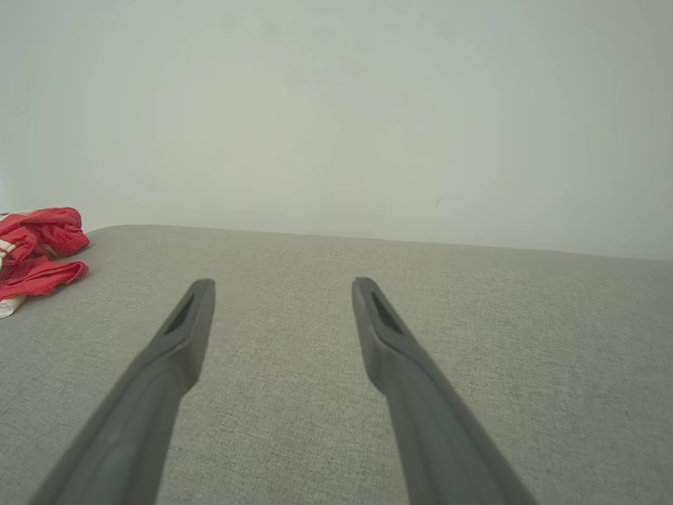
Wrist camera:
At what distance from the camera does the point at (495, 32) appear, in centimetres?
43.4

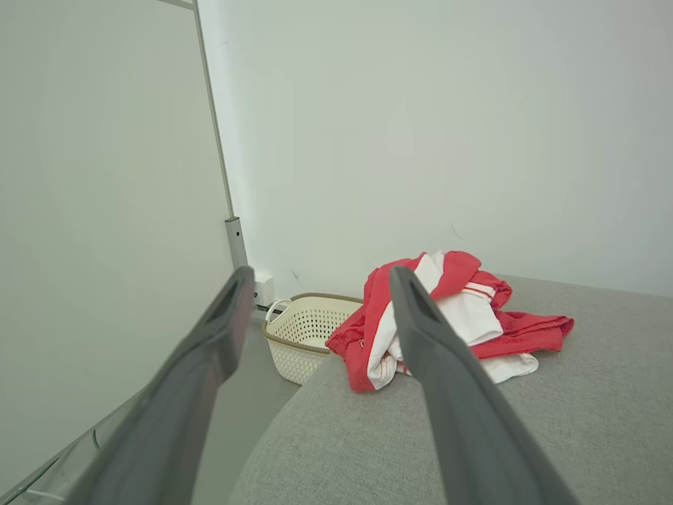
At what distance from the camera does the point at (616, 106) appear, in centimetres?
54.2

